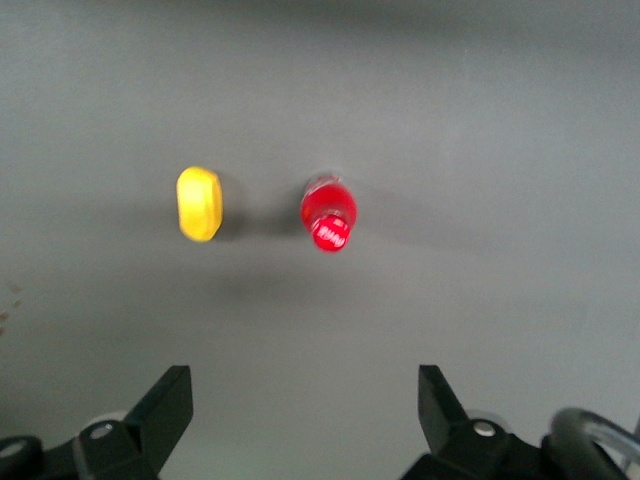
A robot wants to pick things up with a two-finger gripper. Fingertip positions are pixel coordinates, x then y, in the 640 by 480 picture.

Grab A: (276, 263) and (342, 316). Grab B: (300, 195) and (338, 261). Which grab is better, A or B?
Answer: B

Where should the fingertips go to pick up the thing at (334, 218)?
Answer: [[301, 223], [356, 220]]

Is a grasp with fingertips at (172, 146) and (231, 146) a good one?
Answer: No

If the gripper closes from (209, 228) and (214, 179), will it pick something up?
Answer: No

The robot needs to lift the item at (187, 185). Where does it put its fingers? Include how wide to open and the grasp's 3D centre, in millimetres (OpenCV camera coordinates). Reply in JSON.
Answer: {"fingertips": [[175, 202], [233, 203]], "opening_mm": 64, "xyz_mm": [-135, -42, 433]}

